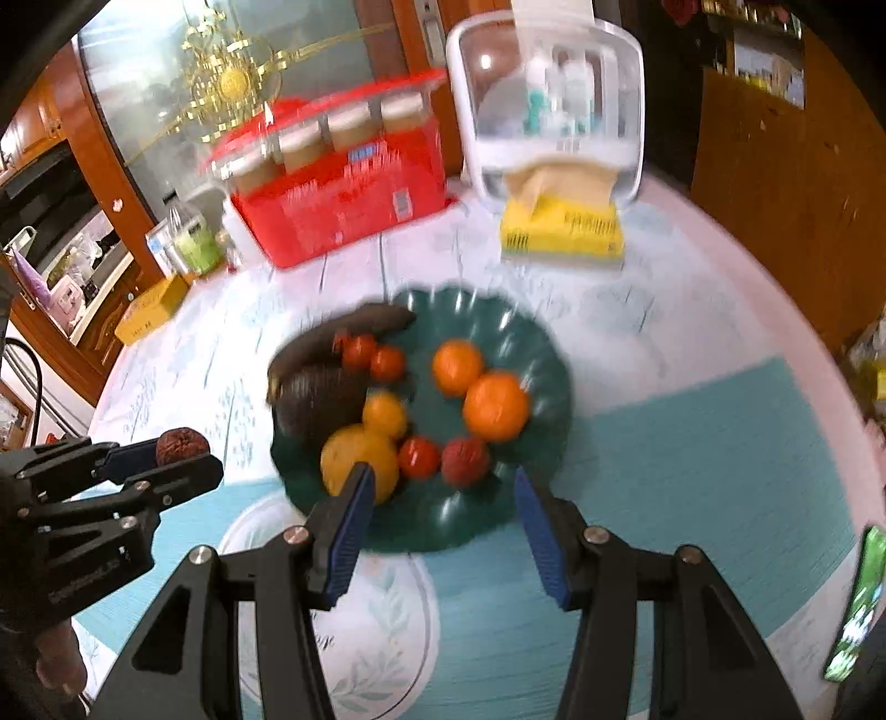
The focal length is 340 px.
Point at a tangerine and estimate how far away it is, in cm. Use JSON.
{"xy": [496, 403], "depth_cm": 21.9}
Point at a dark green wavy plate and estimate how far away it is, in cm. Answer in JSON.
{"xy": [426, 516], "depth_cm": 21.2}
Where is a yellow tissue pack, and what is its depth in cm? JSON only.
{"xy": [558, 211], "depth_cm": 30.9}
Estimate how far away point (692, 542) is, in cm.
16.8
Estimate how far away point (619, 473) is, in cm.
21.2
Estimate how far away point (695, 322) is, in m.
0.271
